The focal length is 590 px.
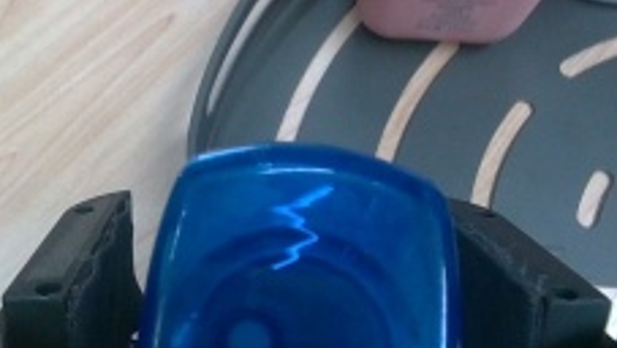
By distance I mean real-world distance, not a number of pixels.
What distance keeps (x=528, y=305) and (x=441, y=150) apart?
17.3 centimetres

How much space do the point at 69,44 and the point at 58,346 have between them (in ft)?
0.696

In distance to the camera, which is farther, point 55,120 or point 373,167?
point 55,120

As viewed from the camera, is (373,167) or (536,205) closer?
(373,167)

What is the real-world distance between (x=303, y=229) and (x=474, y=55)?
0.199 m

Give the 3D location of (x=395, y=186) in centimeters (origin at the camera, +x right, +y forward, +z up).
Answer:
(1.3, 9.1, -0.2)

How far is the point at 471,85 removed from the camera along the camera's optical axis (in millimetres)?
261

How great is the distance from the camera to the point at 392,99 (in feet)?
0.838

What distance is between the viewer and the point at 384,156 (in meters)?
0.246

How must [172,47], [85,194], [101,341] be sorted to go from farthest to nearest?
1. [172,47]
2. [85,194]
3. [101,341]

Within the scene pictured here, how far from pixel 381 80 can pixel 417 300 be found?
0.182 m

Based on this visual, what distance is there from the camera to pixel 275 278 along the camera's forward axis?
0.086 m

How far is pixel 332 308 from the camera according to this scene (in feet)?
0.280

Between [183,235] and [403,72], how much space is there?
0.190m

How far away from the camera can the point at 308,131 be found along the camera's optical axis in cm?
24.6

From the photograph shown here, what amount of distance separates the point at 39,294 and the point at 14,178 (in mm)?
178

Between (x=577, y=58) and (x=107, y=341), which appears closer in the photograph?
(x=107, y=341)

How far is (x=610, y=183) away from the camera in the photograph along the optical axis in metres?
0.251

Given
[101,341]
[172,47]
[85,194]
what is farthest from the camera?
[172,47]

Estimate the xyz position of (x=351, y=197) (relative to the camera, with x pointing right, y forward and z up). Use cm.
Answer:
(0.6, 9.0, -0.4)

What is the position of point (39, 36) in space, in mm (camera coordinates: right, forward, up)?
(-119, 252, 61)

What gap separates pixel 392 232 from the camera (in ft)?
0.293

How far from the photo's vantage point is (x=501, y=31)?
25.2cm
